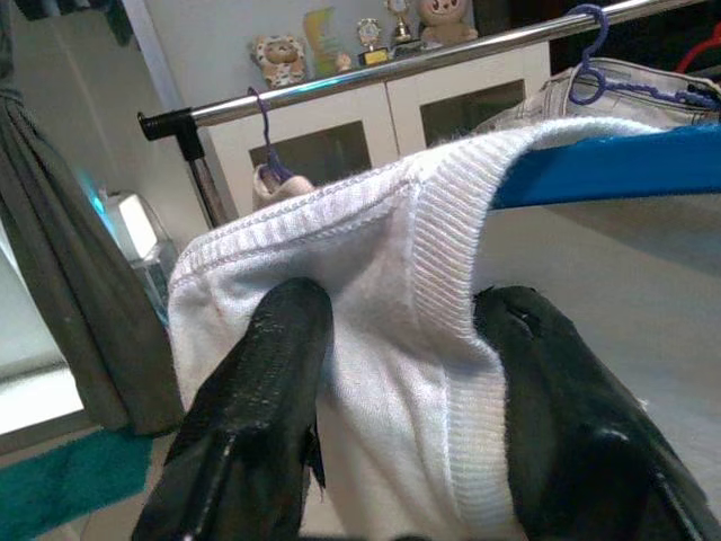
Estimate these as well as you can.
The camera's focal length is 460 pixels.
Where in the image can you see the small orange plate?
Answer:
not found
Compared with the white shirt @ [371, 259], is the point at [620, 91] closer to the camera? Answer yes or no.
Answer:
no
